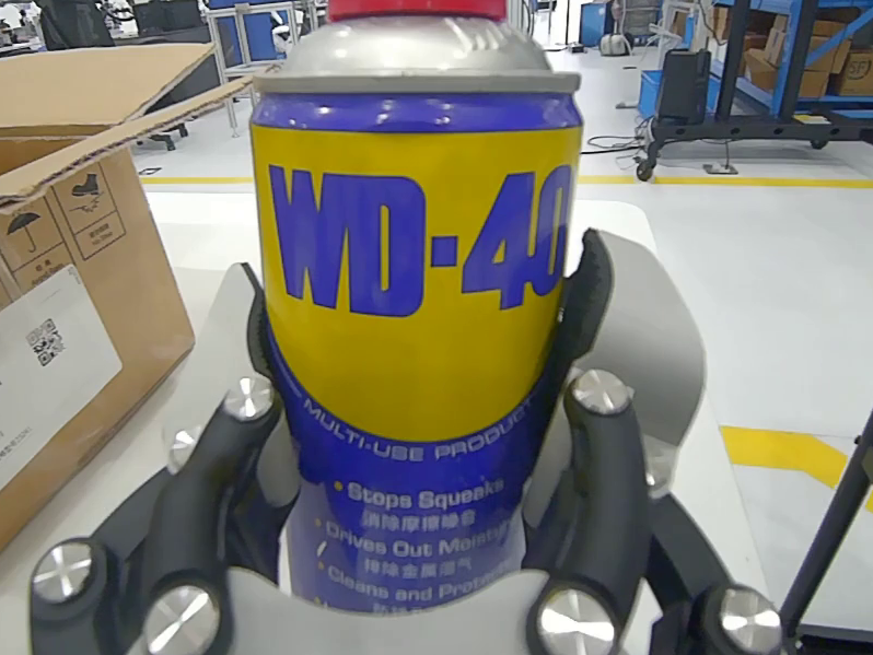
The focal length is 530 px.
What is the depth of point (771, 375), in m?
1.144
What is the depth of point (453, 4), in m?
0.082
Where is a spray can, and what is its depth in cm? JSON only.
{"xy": [416, 138], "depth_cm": 7.5}
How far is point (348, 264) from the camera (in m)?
0.083
